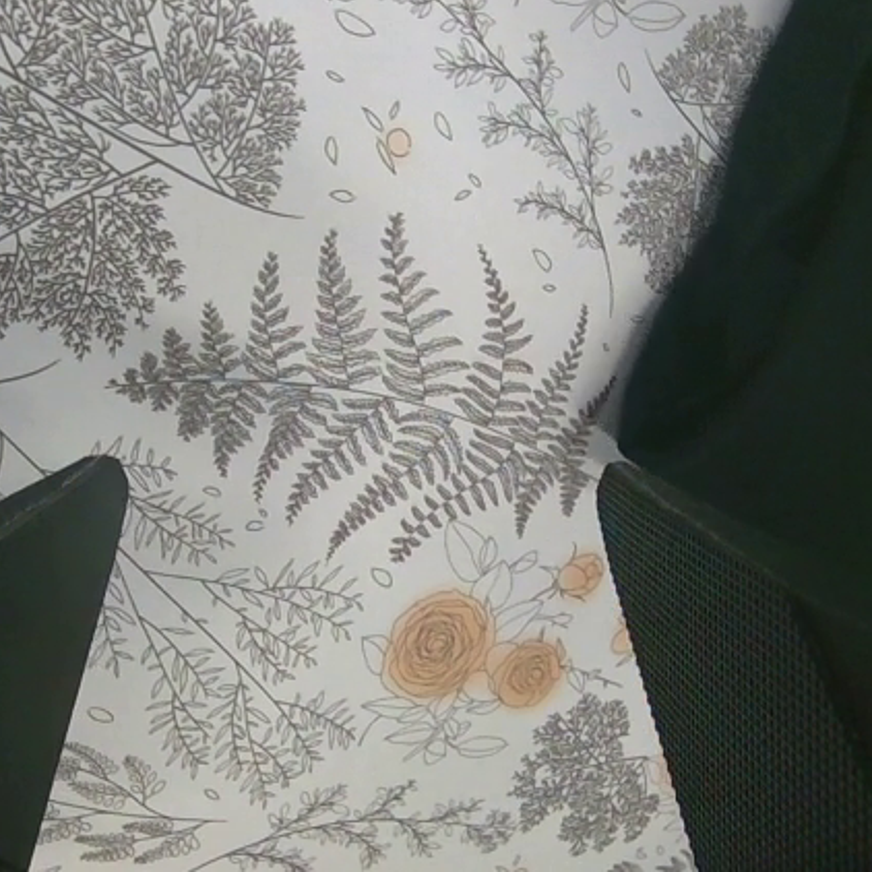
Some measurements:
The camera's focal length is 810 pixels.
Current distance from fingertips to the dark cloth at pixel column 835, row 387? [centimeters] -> 21.9
